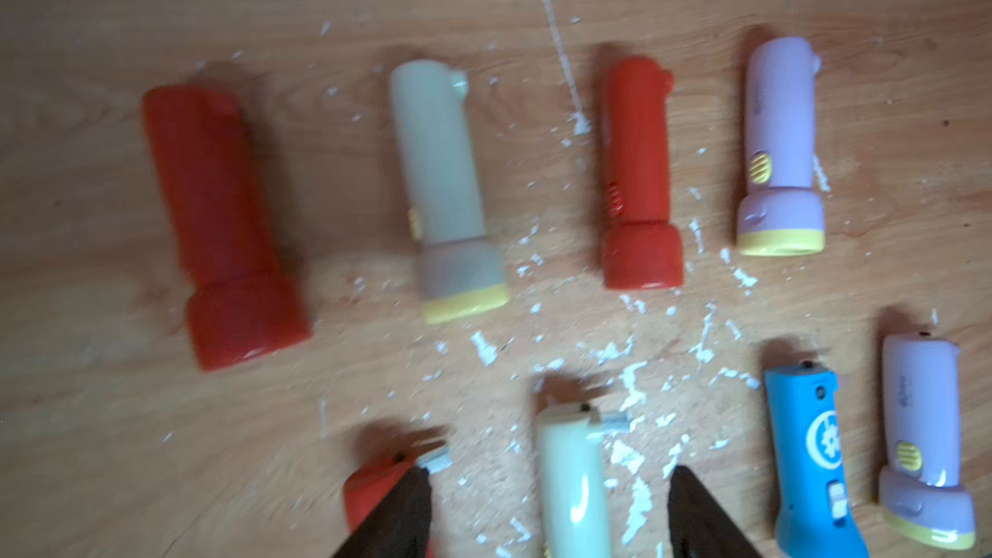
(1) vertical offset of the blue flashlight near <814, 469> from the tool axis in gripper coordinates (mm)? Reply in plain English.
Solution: In the gripper frame, the vertical correction needed to align with the blue flashlight near <814, 469> is 117 millimetres down.
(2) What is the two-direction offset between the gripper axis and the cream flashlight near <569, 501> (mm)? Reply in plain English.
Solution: The gripper should go 12 millimetres right and 108 millimetres down.
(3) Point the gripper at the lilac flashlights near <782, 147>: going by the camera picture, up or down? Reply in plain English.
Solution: Looks like up.
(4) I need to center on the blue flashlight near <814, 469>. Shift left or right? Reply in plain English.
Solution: Pretty sure it's right.
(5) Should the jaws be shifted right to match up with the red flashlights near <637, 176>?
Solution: yes
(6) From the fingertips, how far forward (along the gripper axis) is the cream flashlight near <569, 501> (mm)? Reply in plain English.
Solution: 67 millimetres more.
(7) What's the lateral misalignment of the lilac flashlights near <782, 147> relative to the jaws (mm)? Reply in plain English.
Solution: Should be 141 millimetres right.
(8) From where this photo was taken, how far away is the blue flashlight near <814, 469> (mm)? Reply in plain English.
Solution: It's roughly 229 millimetres from the lens.
